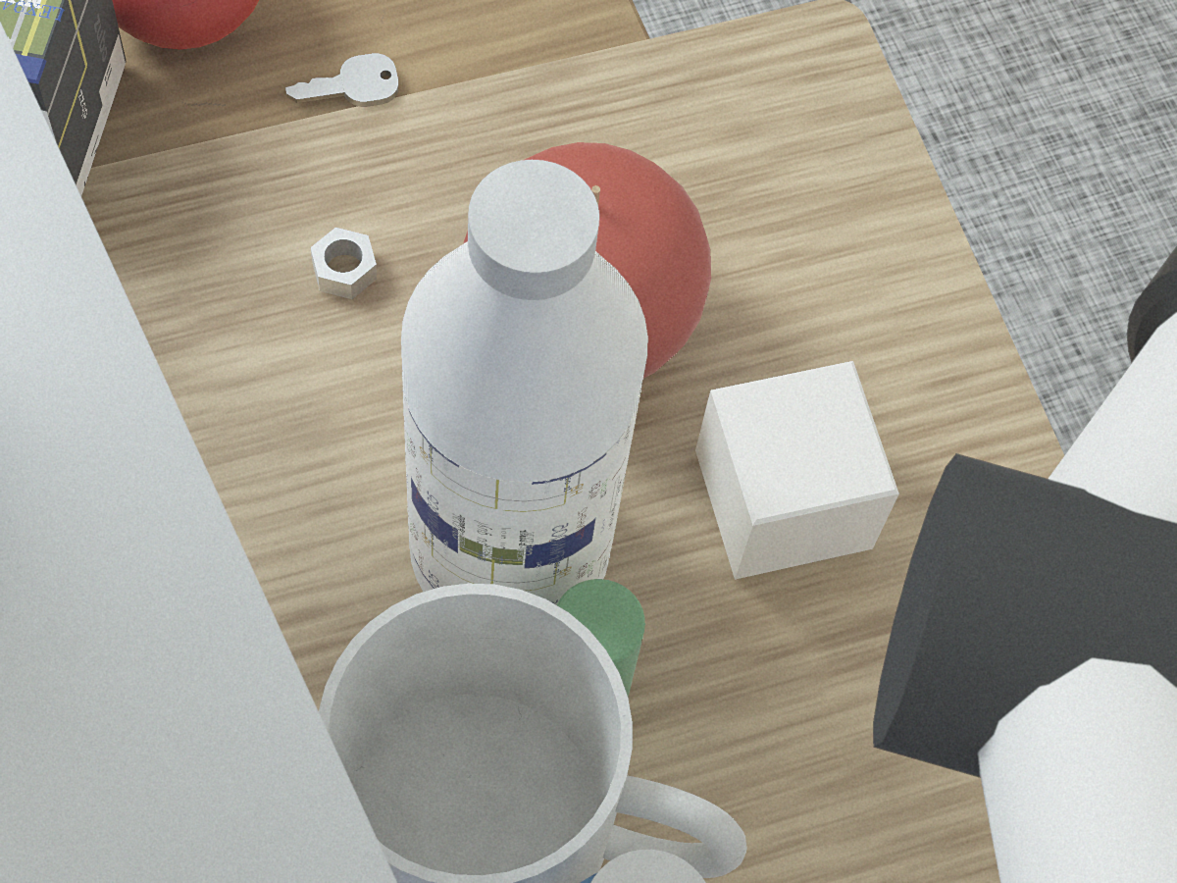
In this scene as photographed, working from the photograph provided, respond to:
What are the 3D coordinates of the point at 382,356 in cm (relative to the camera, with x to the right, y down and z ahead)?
(-6.7, -2.8, 68.7)

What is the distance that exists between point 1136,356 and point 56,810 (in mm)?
230

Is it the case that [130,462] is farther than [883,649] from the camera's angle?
No

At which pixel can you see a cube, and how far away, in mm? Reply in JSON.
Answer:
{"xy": [794, 469], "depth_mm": 628}

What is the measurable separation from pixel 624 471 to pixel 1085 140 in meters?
1.365

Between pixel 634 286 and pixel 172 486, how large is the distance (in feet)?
1.155

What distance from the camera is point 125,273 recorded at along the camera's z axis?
69.4 centimetres

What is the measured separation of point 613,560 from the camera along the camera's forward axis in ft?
2.170

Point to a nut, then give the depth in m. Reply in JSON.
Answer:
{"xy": [338, 247], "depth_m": 0.697}

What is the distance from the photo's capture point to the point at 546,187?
48.7 cm

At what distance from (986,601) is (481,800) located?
0.313 metres

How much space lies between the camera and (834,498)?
625 mm

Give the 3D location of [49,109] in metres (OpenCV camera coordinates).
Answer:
(-0.166, -0.102, 0.652)

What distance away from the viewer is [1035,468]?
2.245ft

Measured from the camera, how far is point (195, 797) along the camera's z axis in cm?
27.0

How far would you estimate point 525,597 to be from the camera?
56.1cm

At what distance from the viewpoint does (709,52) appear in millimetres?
746

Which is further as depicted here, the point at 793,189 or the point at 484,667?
the point at 793,189

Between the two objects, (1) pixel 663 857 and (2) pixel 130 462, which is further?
(1) pixel 663 857
